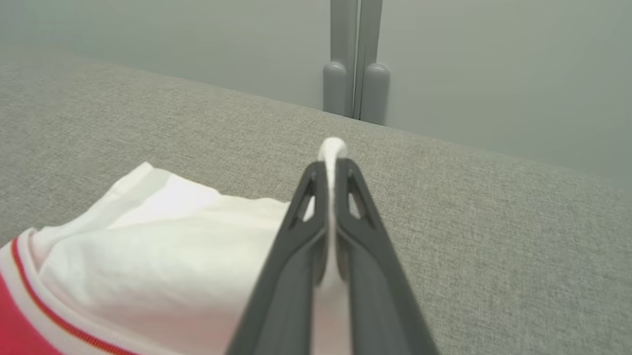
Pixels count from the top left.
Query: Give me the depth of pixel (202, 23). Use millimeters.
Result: 617 millimetres
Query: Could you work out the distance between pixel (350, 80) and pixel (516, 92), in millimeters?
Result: 246 millimetres
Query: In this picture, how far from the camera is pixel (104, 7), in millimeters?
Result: 670 millimetres
